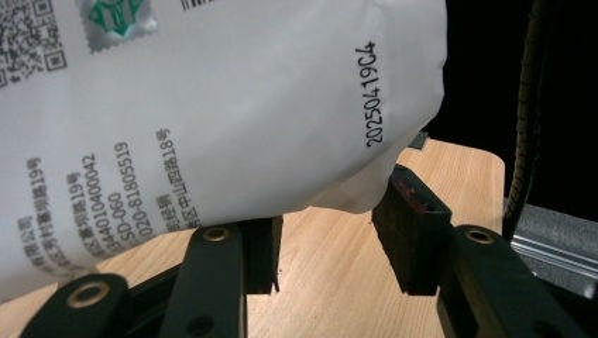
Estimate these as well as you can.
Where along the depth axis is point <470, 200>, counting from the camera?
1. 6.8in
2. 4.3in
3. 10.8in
3
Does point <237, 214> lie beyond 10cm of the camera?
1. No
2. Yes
1
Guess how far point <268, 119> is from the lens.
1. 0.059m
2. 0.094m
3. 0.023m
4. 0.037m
1
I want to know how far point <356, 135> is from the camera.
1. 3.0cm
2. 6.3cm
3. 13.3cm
2
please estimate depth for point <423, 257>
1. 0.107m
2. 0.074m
2
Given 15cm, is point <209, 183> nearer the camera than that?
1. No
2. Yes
2
